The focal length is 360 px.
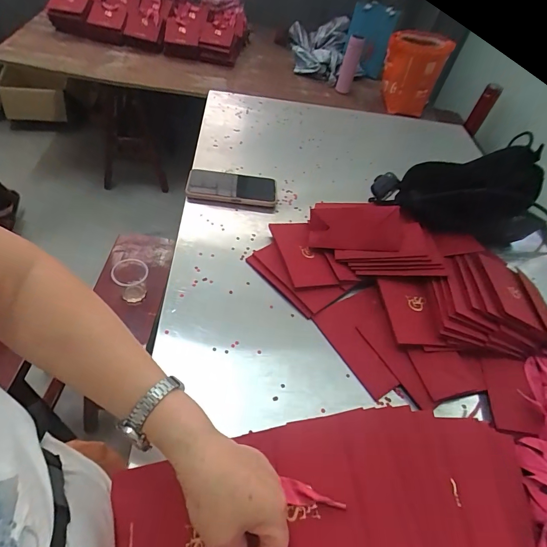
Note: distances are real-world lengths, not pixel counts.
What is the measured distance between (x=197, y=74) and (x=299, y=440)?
1519mm

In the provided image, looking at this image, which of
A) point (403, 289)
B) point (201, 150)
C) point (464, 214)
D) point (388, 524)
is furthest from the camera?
point (201, 150)

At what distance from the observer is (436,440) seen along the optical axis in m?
0.377

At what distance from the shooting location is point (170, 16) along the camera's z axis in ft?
5.115

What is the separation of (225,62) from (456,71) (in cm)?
148.9

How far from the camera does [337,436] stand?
0.370 meters

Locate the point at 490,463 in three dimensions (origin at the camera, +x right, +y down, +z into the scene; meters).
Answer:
(0.230, 0.201, 0.377)

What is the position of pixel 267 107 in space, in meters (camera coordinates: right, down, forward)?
(-0.016, -0.422, 0.906)

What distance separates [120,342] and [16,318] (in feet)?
0.239

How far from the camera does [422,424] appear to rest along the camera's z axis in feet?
1.261

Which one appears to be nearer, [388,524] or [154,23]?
[388,524]

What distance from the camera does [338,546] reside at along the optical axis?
31.3cm

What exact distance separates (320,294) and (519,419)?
297mm

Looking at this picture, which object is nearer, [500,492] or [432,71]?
[500,492]

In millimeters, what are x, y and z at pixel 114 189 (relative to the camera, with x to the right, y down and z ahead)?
(-926, -490, 2075)

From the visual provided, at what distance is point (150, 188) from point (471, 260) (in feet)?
5.858

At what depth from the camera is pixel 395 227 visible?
1.900 feet

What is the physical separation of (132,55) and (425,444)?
67.18 inches

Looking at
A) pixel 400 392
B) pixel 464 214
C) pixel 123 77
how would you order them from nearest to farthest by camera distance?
pixel 400 392
pixel 464 214
pixel 123 77

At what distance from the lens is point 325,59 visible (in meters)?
1.775

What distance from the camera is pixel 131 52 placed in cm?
146.8

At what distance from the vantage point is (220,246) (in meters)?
0.577

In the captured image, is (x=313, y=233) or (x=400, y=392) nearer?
(x=400, y=392)
